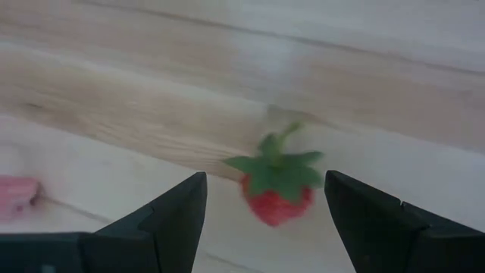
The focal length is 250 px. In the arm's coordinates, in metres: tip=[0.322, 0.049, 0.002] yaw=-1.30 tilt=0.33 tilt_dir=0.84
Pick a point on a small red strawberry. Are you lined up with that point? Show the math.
Small red strawberry: pixel (276, 189)
Going straight down, the gripper lands at: (267, 179)
Error right in the image ≈ 0.005 m
Error up in the image ≈ -0.001 m
Image right, in the arm's axes = (cos(yaw), sin(yaw)) = (cos(-1.30), sin(-1.30)) = (0.267, -0.964)
Image up, in the arm's axes = (-sin(yaw), cos(yaw)) = (0.964, 0.267)
Move = error right * image right + error up * image up = 0.005 * (0.267, -0.964) + (-0.001) * (0.964, 0.267) = (0.000, -0.005) m
Target = tip + move = (0.322, 0.049) + (0.000, -0.005) = (0.322, 0.044) m
Length of the move = sqrt(0.000^2 + (-0.005)^2) = 0.005 m
Lined up (within 0.02 m)? 0.005 < 0.02, so yes
